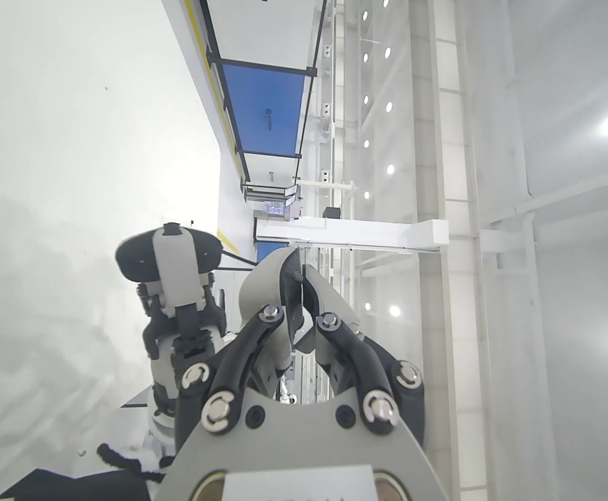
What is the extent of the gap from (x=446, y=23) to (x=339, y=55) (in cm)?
186.1

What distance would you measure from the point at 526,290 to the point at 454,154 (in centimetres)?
199.4

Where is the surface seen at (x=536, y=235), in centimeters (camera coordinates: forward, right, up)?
(235.5, 265.9, 21.7)

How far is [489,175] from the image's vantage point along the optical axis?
9.487 feet

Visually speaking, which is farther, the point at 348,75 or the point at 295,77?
the point at 348,75

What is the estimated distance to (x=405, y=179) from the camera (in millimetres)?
3497

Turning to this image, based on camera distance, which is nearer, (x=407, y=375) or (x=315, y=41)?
(x=407, y=375)

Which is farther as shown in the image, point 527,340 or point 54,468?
point 527,340

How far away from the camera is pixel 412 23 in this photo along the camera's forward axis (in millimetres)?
3422

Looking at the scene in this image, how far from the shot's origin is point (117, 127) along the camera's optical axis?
24.5 cm

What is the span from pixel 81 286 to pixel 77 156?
0.126 meters

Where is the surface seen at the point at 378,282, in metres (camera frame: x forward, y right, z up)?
(4.089, 1.564, -0.545)

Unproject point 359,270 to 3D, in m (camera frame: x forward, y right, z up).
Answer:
(4.549, 1.343, -0.341)

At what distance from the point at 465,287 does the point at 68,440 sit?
358.1 cm

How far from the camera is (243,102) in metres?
1.758

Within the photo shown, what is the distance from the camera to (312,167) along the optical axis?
4294 millimetres

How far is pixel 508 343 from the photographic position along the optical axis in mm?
2428

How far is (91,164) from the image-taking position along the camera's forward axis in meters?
0.216

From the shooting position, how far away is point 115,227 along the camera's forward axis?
254 millimetres

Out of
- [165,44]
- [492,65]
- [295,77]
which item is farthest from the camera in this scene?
[492,65]

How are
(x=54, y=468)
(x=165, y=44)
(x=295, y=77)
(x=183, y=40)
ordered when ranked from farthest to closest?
(x=295, y=77)
(x=183, y=40)
(x=165, y=44)
(x=54, y=468)

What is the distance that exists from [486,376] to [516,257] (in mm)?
1494

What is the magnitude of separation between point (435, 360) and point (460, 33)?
492.6 centimetres
